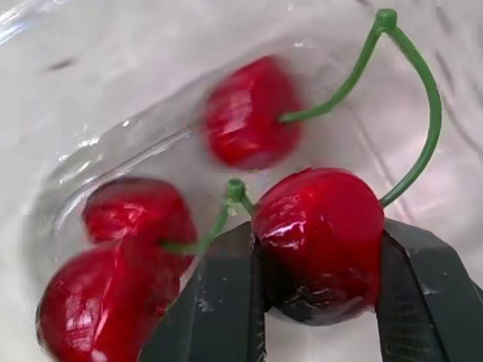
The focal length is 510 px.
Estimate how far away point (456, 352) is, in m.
0.062
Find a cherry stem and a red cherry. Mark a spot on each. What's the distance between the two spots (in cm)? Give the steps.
Cherry stem: at (236, 188), depth ~ 13.7 cm
Red cherry: at (248, 138), depth ~ 12.8 cm
Difference in the image plane ~ 1.3 cm
Depth difference = 13.7 - 12.8 = 0.9 cm
Distance = sqrt(difference in the image plane**2 + depth difference**2) = sqrt(1.3**2 + 0.9**2) = 1.6 cm
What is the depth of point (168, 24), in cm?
14.9
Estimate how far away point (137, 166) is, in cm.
15.3
